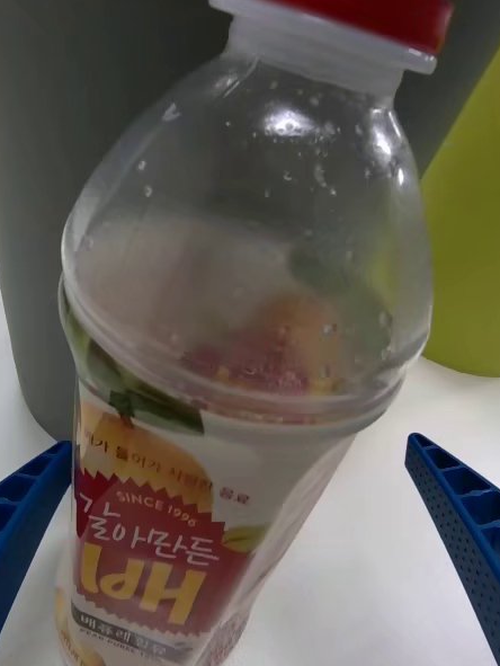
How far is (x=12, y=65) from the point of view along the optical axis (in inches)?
4.21

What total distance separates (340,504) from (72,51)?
21.4cm

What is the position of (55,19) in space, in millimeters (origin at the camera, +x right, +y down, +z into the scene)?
(-43, -69, 95)

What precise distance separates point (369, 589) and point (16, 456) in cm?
16.7

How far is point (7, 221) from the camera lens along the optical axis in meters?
0.142

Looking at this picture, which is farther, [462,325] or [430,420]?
[462,325]

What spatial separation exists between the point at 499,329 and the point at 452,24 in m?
0.274

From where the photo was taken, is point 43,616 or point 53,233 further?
point 43,616

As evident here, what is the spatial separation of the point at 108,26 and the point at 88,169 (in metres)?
0.034

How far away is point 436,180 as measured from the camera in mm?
306

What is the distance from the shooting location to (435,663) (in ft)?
0.574

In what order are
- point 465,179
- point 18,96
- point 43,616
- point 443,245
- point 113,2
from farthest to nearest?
point 443,245 → point 465,179 → point 43,616 → point 18,96 → point 113,2

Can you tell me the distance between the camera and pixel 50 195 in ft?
0.409

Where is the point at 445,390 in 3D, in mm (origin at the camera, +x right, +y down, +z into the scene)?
(144, 42, 327)

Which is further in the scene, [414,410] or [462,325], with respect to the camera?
[462,325]

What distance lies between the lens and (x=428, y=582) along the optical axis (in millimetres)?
202

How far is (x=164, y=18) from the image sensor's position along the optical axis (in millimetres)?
90

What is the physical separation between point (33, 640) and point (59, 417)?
0.083 meters

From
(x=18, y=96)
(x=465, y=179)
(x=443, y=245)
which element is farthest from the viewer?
(x=443, y=245)

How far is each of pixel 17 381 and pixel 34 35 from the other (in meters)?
0.178

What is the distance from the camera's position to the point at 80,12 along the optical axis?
9.3 centimetres

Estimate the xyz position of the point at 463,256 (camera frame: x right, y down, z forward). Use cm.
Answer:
(14.9, -5.4, 30.9)

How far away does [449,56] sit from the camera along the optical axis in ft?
0.350
